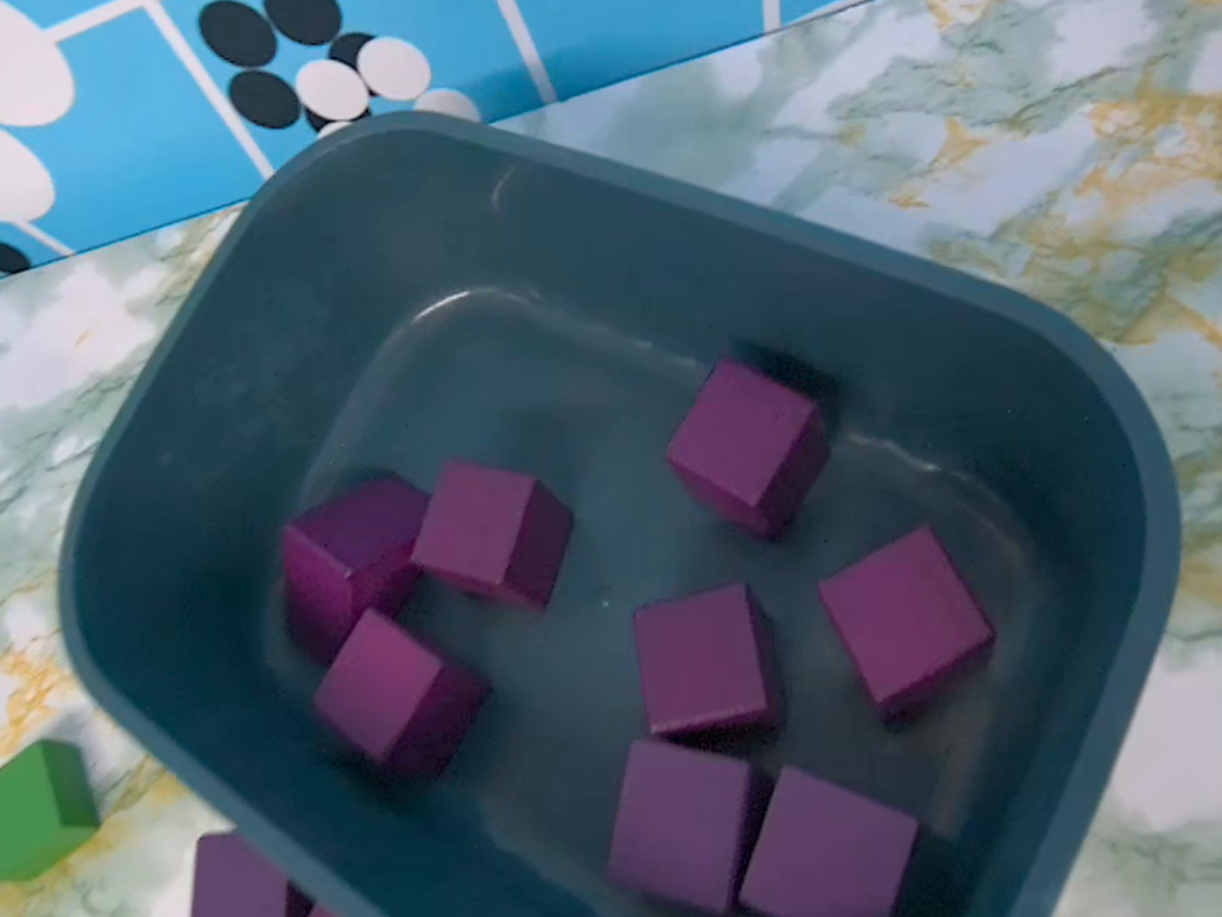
Prompt: Based on the image, is the purple cube at (903, 612) less than 59 mm across? (yes/no)
Response: yes

Prompt: Which horizontal direction does the purple cube at (903, 612) take toward the purple brick at (498, 526) in this image, right or left?
Response: left

Prompt: Is the purple brick at (498, 526) too wide for fingers limited to a 62 mm opening? (yes/no)
Response: no

